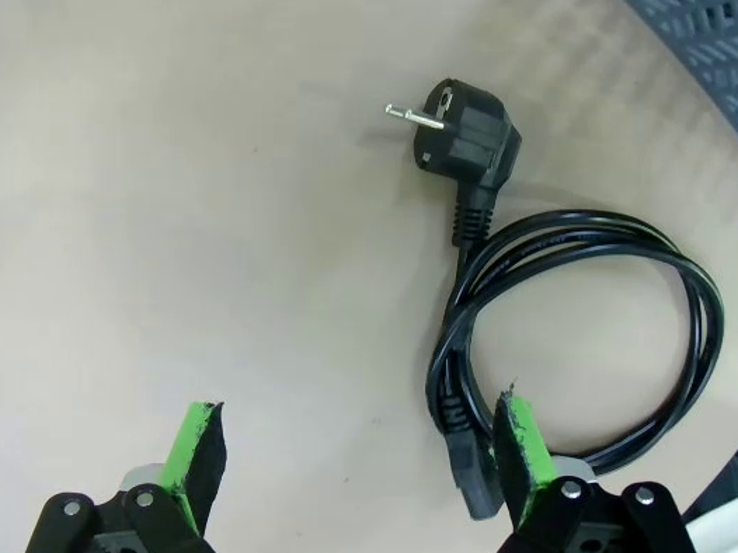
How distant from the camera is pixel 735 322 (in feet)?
0.79

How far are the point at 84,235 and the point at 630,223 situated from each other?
250 millimetres

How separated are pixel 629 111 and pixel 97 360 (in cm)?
28.6

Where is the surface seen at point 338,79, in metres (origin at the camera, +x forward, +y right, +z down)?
(0.203, -0.013, -0.083)

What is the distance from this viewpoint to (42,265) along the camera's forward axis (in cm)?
21.4

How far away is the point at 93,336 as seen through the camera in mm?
223

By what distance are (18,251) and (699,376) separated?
1.201ft

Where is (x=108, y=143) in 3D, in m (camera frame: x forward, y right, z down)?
(0.203, -0.117, -0.060)

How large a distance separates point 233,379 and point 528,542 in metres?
0.17

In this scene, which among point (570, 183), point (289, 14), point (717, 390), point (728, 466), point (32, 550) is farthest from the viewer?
point (728, 466)

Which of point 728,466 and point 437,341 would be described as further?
point 728,466

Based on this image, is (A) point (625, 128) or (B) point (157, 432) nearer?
(A) point (625, 128)

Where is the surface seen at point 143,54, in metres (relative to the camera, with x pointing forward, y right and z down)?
(0.195, -0.100, -0.098)

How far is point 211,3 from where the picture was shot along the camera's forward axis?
0.19 metres

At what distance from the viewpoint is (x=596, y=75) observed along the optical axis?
20.8 cm

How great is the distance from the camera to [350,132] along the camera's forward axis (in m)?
0.21

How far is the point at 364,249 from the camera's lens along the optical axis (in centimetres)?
22.0

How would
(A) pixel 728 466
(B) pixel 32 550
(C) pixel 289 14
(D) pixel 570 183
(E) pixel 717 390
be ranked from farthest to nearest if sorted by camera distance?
1. (A) pixel 728 466
2. (E) pixel 717 390
3. (D) pixel 570 183
4. (C) pixel 289 14
5. (B) pixel 32 550

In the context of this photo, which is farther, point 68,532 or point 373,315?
point 373,315

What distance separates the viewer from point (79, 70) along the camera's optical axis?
0.19 metres

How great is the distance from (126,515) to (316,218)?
14.9 centimetres

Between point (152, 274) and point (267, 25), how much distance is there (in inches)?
4.80

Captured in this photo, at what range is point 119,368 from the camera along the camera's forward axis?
0.23m
